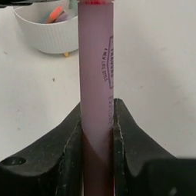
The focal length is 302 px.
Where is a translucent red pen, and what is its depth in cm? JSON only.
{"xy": [97, 60], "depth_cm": 9.7}
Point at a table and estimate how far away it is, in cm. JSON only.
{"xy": [176, 67], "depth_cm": 53.9}
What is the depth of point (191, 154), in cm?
44.2
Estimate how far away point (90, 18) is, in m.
0.09
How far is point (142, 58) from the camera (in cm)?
55.6
